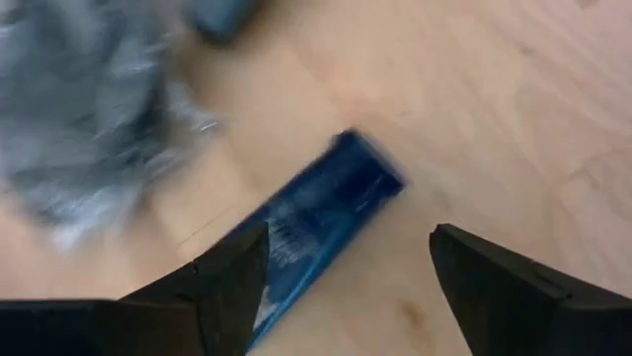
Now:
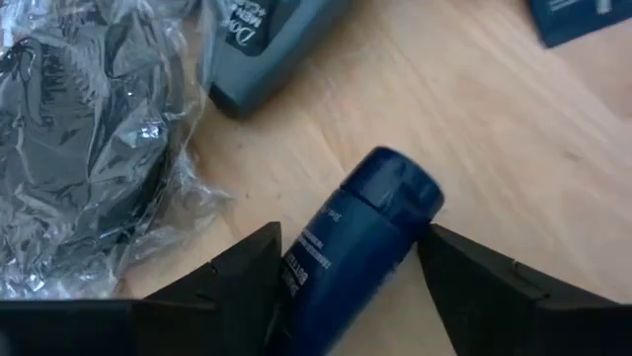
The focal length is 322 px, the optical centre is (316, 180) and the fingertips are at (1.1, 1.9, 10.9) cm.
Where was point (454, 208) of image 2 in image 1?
[418, 119]
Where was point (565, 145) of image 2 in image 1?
[520, 40]
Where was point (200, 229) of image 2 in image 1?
[199, 148]
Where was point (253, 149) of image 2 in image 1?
[238, 76]
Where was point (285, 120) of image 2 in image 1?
[265, 47]
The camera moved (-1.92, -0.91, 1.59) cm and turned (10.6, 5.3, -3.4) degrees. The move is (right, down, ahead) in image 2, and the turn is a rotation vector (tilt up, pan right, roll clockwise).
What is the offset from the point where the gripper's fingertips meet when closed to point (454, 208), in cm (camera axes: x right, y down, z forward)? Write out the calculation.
Same point in image 1: (418, 119)
Lens distortion: small
With the camera's turn undone = (418, 119) rotated by (-10.6, -5.3, 3.4) degrees = (386, 185)
Shift in x = 386 - 454 = -68 px
Pixels from centre = 386 - 316 = 70 px
Depth = (focal length * move right - pixels from centre * move ahead) / shift = (322 * (-1.92) - 70 * 1.59) / (-68) = (-618.24 - 111.3) / (-68) = -729.54 / (-68) = 10.7 cm
Right of the camera = (x - centre x) * depth / focal length = (454 - 316) * 10.7 / 322 = 4.6 cm
Down from the camera = (y - centre y) * depth / focal length = (208 - 180) * 10.7 / 322 = 0.9 cm
From the fingertips = (right, down, depth) - fingertips = (4.6, 0.9, 10.7) - (1.1, 1.9, 10.9) = (3.5, -1.0, -0.2) cm
Would the fingertips close on that exact spot? maybe
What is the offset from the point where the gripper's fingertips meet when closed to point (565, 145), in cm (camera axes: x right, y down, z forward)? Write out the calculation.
Same point in image 1: (520, 40)
Lens distortion: small
With the camera's turn undone = (520, 40) rotated by (-10.6, -5.3, 3.4) degrees = (476, 121)
Shift in x = 476 - 565 = -89 px
Pixels from centre = 476 - 316 = 160 px
Depth = (focal length * move right - pixels from centre * move ahead) / shift = (322 * (-1.92) - 160 * 1.59) / (-89) = (-618.24 - 254.4) / (-89) = -872.64 / (-89) = 9.8 cm
Right of the camera = (x - centre x) * depth / focal length = (565 - 316) * 9.8 / 322 = 7.6 cm
Down from the camera = (y - centre y) * depth / focal length = (145 - 180) * 9.8 / 322 = -1.1 cm
From the fingertips = (right, down, depth) - fingertips = (7.6, -1.1, 9.8) - (1.1, 1.9, 10.9) = (6.5, -3.0, -1.1) cm
Would the fingertips close on that exact spot? no
